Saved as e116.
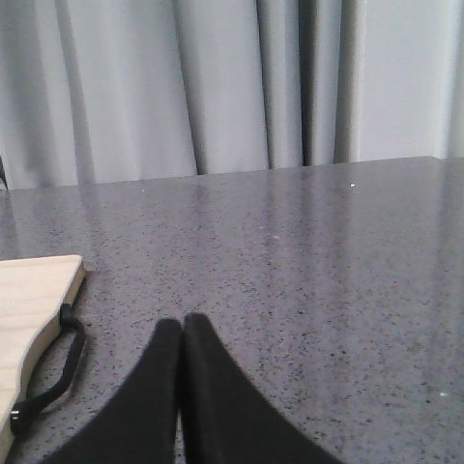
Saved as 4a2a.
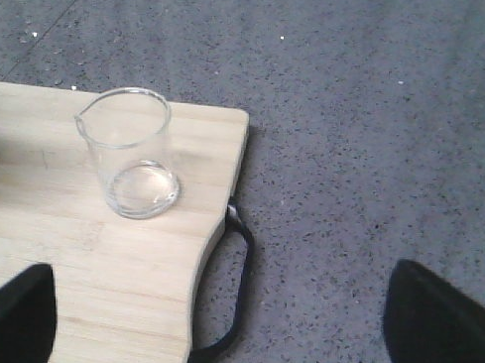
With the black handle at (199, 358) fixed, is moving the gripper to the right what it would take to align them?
No.
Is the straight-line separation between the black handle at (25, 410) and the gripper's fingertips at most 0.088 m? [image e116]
No.
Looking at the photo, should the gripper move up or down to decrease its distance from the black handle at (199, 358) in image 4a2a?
Down.
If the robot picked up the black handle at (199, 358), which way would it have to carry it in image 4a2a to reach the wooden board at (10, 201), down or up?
Up.
